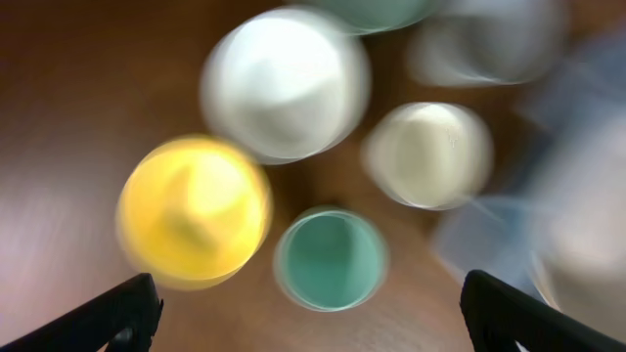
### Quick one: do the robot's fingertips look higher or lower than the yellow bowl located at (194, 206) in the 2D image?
lower

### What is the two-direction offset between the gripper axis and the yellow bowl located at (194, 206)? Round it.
5 inches left, then 4 inches down

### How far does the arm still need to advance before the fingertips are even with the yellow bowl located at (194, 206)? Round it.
roughly 8 inches

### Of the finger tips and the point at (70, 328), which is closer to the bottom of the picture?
the point at (70, 328)

